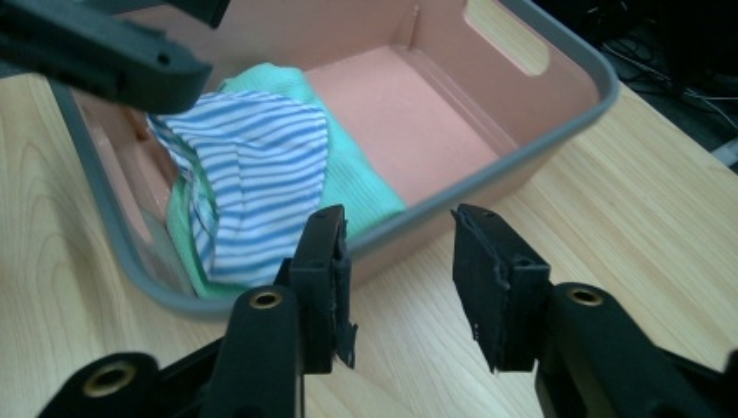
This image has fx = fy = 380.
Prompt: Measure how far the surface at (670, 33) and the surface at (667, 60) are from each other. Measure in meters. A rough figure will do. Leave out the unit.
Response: 0.09

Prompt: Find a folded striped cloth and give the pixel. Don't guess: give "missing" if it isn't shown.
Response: (253, 187)

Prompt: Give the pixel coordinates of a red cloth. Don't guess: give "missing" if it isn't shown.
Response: missing

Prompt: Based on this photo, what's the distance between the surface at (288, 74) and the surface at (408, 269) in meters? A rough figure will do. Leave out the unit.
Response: 0.16

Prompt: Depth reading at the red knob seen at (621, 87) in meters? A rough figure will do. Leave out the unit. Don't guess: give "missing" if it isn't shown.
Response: missing

